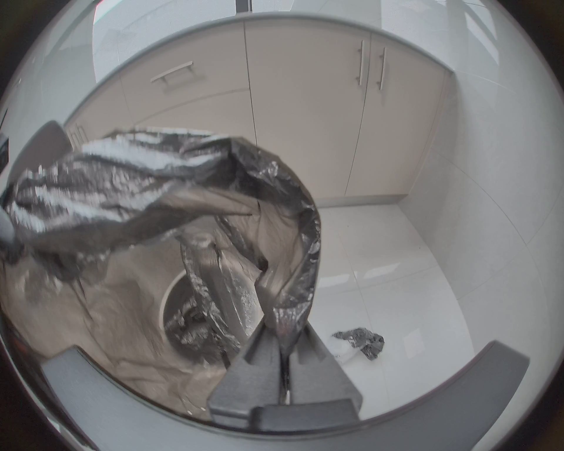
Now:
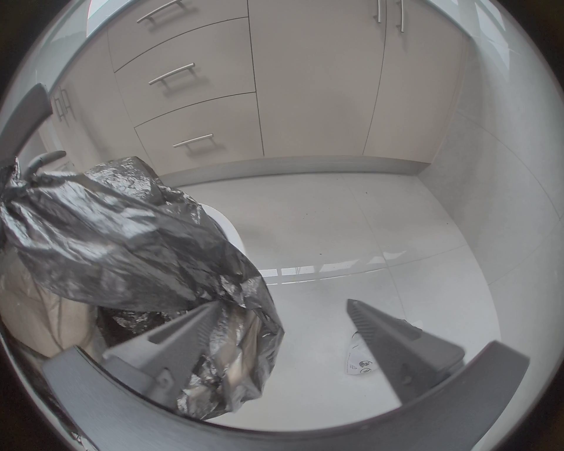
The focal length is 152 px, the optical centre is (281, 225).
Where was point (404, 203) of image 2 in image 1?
[380, 232]
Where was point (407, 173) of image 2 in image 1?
[388, 201]
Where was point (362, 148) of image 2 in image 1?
[344, 190]
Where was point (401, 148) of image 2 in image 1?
[379, 186]
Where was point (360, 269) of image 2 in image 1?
[337, 290]
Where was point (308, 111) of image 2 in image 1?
[299, 167]
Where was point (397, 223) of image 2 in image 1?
[371, 252]
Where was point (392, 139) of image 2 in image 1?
[369, 181]
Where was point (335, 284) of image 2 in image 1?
[317, 301]
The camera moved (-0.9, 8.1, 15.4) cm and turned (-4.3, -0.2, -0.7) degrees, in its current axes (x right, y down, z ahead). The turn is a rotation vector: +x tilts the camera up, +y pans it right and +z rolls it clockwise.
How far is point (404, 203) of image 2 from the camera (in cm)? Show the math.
Same point in image 1: (380, 232)
Lens distortion: too large to triangulate
Depth by eye ~ 50.4 cm
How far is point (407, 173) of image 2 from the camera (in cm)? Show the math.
Same point in image 1: (388, 201)
Lens distortion: too large to triangulate
Depth by eye ~ 63.3 cm
